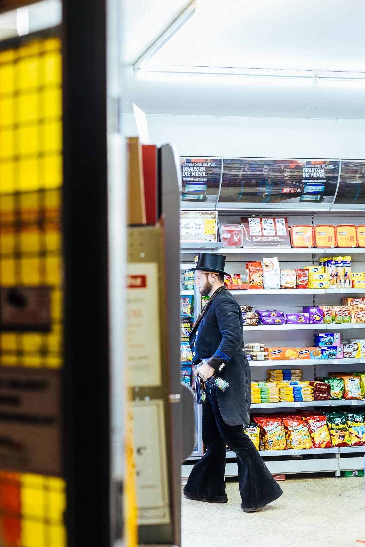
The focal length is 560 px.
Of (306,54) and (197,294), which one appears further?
(197,294)

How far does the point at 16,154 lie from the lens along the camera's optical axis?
515mm

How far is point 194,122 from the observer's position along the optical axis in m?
6.01

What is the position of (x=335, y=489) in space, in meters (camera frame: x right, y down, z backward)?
(1.43, 2.02, -5.29)

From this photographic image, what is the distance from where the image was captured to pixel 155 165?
44.0 inches

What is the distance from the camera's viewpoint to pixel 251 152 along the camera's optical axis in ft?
20.0

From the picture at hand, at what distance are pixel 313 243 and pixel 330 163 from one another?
85 cm

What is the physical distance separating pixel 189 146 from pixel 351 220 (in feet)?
6.71

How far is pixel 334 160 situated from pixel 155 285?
5.36m

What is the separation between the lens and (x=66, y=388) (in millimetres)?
466

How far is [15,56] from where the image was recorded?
20.8 inches

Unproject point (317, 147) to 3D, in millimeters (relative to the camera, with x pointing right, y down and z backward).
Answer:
(1479, -1386, -6208)

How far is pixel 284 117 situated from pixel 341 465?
369 centimetres

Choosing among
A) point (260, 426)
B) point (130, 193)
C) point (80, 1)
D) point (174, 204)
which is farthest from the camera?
point (260, 426)

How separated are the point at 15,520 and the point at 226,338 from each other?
4.15 m

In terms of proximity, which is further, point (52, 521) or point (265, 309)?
point (265, 309)

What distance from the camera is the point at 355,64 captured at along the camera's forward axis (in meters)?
4.87

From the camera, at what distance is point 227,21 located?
3944 millimetres

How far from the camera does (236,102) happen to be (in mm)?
5593

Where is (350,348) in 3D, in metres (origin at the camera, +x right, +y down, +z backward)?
(1.76, 0.79, -5.93)

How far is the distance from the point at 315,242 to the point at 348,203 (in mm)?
594

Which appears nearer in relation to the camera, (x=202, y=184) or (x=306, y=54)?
(x=306, y=54)

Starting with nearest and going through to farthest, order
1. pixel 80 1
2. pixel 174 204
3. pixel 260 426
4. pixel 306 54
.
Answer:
pixel 80 1 < pixel 174 204 < pixel 306 54 < pixel 260 426
